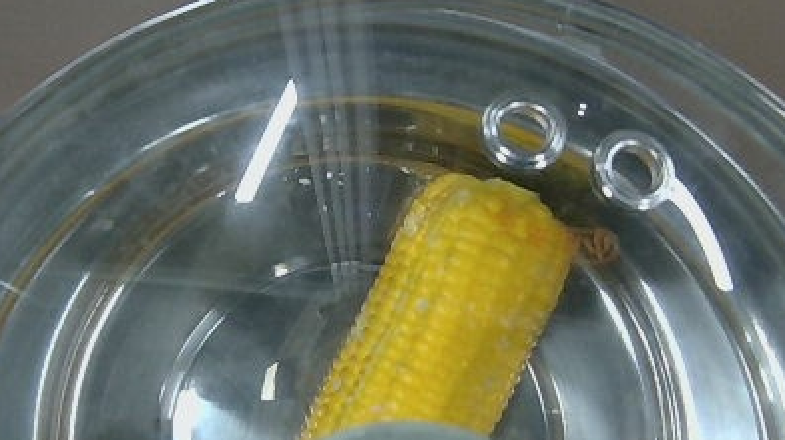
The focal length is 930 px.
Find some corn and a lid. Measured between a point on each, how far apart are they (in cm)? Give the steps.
Corn: pixel (461, 307), depth ≈ 25.0 cm
Lid: pixel (72, 427), depth ≈ 26.0 cm
Offset across the image ≈ 11.3 cm
Depth offset = 26.0 − 25.0 = 1.0 cm
Straight-line distance = √(offset across the image² + depth offset²) = √(11.3² + 1.0²) = 11.3 cm
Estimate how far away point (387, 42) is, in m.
0.220
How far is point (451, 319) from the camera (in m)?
0.250
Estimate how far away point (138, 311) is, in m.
0.273
